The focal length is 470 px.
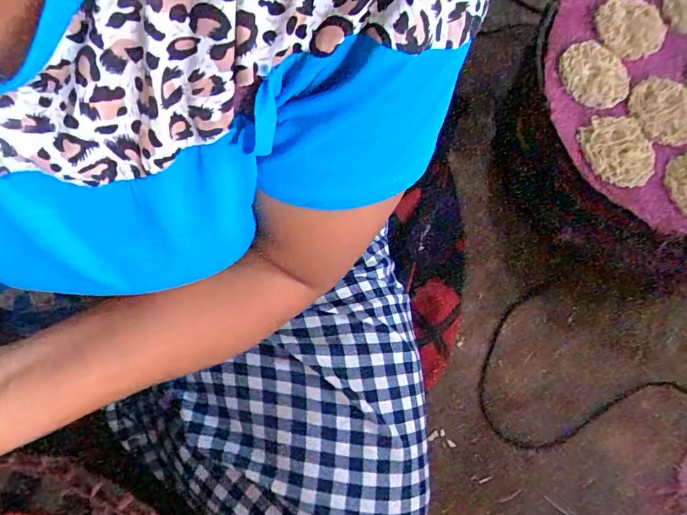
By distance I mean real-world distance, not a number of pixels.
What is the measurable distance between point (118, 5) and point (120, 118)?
44 millimetres

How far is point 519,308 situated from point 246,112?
45.1 centimetres

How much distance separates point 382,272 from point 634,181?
25.6 centimetres

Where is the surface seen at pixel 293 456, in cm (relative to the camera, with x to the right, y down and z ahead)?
(-3.9, 15.4, 36.3)

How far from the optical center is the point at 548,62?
496 mm

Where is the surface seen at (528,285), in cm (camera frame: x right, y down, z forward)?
(20.9, 3.2, 53.2)

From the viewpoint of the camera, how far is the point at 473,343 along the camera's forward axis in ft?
1.768

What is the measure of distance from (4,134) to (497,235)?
48.5 centimetres

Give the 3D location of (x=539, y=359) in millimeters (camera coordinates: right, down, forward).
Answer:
(225, 117, 540)

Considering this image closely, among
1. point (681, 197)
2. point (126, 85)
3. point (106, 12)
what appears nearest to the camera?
point (106, 12)

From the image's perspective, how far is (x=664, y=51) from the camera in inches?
20.11

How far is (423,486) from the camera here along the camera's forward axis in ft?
1.294

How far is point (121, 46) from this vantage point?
6.91 inches

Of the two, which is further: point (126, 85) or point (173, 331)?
point (173, 331)

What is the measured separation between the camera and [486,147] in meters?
0.555

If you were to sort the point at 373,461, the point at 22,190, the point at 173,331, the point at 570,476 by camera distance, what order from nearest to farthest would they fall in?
the point at 22,190
the point at 173,331
the point at 373,461
the point at 570,476

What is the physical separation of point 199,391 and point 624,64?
1.772 feet

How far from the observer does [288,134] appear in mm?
215

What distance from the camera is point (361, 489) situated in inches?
14.34

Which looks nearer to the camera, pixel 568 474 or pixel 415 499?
pixel 415 499

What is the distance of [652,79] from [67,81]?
549 mm

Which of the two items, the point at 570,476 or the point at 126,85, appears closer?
the point at 126,85

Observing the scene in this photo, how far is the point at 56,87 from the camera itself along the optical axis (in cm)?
18.7
